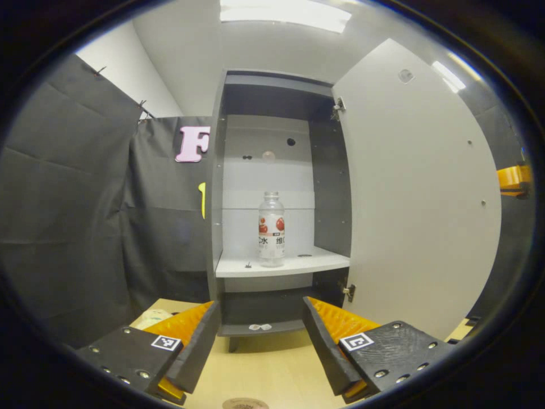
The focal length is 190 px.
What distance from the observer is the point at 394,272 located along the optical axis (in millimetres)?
276

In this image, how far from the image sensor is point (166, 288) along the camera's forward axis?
81.1cm

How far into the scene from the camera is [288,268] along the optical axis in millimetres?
416

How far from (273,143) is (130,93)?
2.074 m

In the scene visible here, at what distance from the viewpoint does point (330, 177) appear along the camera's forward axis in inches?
23.17

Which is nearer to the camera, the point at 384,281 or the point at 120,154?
the point at 384,281

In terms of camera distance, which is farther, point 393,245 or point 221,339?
point 221,339

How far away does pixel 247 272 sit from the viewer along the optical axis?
393mm

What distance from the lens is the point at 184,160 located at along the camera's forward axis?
1.132 metres

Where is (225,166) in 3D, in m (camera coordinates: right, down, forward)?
(-0.178, -0.166, 0.658)

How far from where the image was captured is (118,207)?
2.670 ft

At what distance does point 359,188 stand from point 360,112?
8.96 inches

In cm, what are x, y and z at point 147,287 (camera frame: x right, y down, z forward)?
(-72.5, 56.3, 77.4)

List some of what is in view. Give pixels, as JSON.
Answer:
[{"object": "table", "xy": [263, 368]}]

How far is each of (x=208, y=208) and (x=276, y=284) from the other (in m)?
0.447

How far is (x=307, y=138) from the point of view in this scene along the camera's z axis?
757mm

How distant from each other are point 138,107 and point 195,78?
1683 mm

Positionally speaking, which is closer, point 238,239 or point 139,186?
point 238,239
